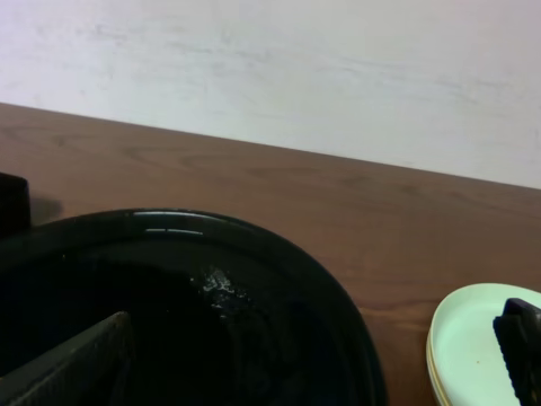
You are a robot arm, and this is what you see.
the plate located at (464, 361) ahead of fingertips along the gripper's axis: 14 cm.
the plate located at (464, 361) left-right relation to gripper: Right.
